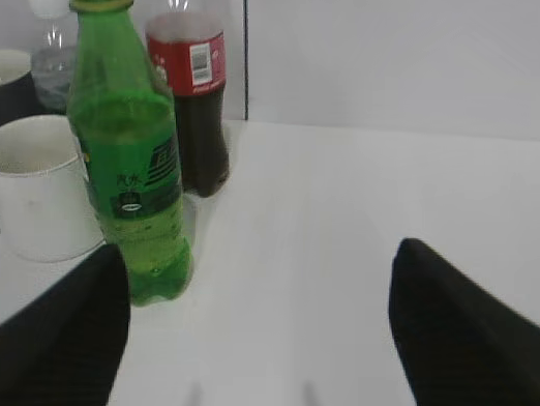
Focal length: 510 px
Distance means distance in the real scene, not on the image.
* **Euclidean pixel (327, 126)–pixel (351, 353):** 255 millimeters.
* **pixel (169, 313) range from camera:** 334 millimeters.
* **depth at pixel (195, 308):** 337 millimeters.
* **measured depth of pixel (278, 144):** 481 millimeters.
